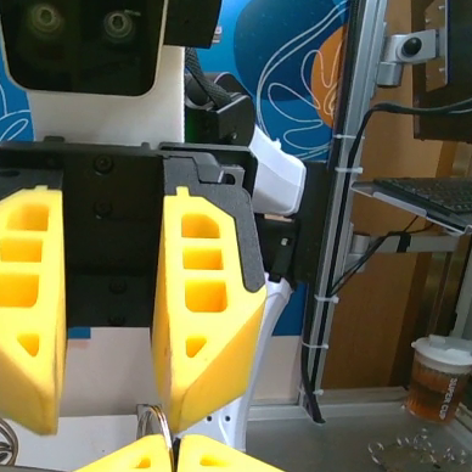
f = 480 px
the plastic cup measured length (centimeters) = 14.2
